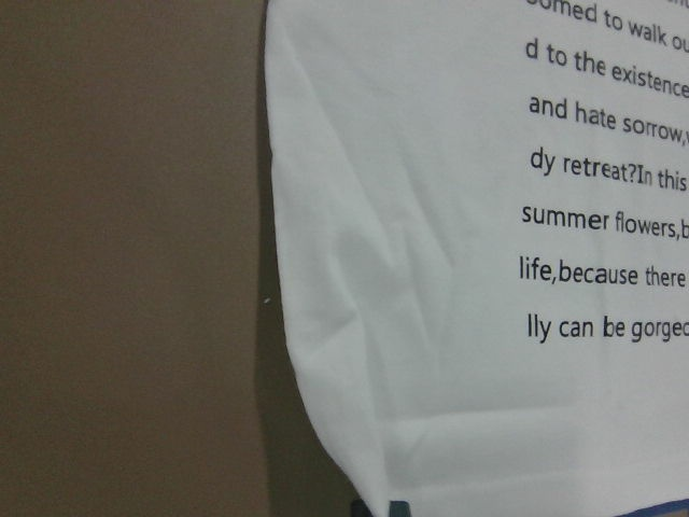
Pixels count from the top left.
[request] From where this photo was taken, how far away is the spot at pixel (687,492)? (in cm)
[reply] ~21.9 cm
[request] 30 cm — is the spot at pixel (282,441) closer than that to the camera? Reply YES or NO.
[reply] YES
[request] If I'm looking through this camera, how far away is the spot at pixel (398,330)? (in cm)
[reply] ~17.4 cm
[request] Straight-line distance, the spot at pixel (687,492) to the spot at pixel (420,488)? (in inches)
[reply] ~5.3 in
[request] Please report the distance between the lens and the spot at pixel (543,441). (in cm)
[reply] ~19.5 cm
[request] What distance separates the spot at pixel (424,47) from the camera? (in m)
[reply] ~0.184 m
